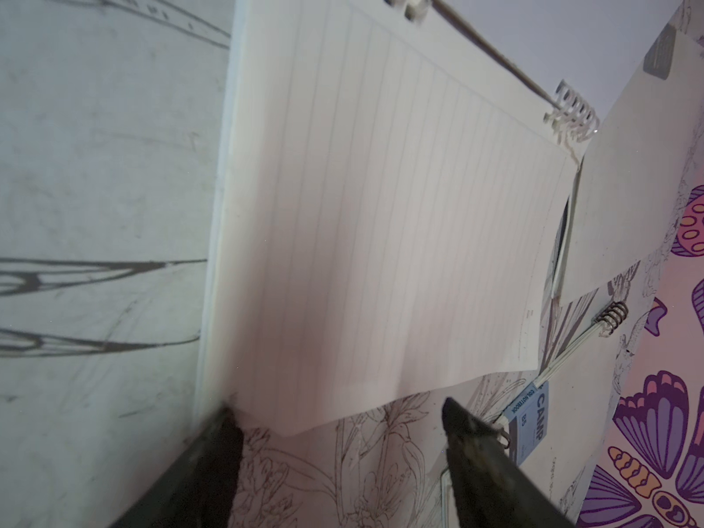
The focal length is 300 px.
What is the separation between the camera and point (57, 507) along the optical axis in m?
0.078

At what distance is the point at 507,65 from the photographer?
0.459 ft

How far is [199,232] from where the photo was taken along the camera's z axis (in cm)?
8.3

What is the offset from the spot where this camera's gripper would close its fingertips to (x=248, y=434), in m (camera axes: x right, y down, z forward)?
(-0.035, 0.008, 0.011)

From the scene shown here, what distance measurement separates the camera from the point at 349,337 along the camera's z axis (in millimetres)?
123

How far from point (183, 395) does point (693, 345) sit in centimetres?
58.5

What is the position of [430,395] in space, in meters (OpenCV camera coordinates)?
(0.042, 0.067, 0.164)

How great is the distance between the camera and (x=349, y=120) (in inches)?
3.92

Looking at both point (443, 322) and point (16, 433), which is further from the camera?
point (443, 322)

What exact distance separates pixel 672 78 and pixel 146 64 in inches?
15.43

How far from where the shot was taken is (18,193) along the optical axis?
0.061m

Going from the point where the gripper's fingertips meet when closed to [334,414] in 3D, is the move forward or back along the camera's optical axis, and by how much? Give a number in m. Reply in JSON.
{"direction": "forward", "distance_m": 0.032}

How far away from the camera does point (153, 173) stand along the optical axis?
0.074 meters

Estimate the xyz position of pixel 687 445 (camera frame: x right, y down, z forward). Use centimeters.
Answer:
(41.8, 21.1, 38.8)

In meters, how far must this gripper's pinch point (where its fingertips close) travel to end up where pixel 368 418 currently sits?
0.050

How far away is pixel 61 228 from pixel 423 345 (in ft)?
0.464

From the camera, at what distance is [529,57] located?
0.484ft

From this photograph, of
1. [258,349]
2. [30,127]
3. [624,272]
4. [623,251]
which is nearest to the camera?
[30,127]

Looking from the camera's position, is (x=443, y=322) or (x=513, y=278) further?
(x=513, y=278)

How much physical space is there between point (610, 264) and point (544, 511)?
0.929 feet

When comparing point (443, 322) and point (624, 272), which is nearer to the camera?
point (443, 322)

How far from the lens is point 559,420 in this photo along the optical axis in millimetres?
292

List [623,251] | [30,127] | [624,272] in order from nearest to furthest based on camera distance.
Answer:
[30,127]
[623,251]
[624,272]

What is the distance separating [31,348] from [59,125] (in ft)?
0.162

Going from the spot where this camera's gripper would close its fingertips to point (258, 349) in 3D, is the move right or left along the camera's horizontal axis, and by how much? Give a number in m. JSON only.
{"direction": "left", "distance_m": 0.030}

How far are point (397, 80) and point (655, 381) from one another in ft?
1.782

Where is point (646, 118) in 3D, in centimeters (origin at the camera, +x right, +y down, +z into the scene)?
(23.8, -11.0, 24.6)
